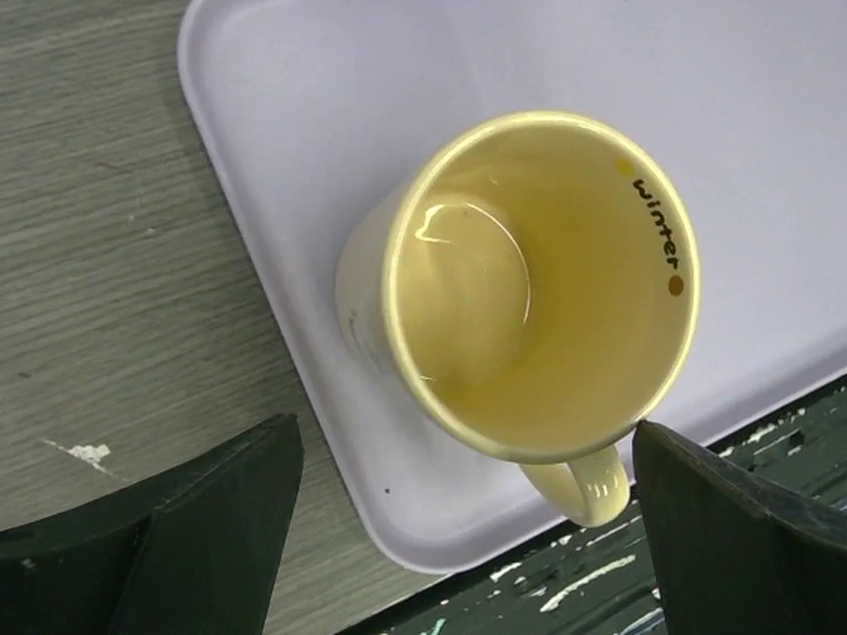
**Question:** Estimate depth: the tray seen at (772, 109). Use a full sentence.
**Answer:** The distance between the camera and the tray seen at (772, 109) comes out to 10.4in.

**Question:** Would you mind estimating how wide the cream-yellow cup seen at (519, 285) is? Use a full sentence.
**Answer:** A gripper closing on the cream-yellow cup seen at (519, 285) needs an opening of about 3.1in.

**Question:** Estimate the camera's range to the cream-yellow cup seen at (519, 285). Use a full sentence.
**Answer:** The range from the camera to the cream-yellow cup seen at (519, 285) is 8.9in.

